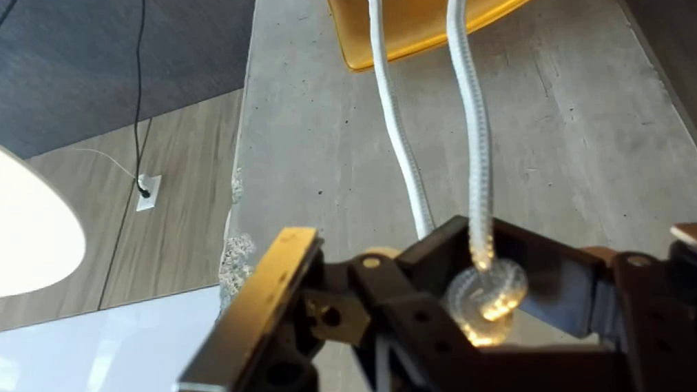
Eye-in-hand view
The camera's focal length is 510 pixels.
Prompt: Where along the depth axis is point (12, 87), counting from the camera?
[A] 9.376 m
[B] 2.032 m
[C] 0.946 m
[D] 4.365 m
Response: [B] 2.032 m

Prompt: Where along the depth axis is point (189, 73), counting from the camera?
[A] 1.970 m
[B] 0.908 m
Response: [A] 1.970 m

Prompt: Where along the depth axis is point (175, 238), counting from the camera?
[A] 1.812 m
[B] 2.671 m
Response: [A] 1.812 m

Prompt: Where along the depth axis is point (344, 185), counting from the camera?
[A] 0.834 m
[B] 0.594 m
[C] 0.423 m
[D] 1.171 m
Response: [A] 0.834 m

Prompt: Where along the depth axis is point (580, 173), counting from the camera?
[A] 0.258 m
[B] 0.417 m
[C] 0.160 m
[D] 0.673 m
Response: [D] 0.673 m

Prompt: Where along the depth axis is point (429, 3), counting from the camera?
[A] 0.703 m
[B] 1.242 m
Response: [A] 0.703 m

